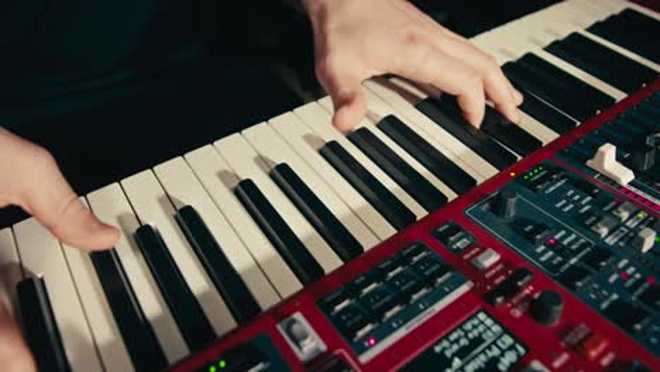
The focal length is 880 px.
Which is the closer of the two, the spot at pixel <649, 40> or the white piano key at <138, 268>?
The white piano key at <138, 268>.
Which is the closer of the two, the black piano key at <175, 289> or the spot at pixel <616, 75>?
The black piano key at <175, 289>.
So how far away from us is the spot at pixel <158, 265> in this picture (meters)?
Roughly 0.601 meters.
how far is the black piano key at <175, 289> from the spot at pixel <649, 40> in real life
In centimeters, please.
Roughly 51.5 centimeters.
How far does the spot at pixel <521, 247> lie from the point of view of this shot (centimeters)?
Roughly 59.1 centimeters.
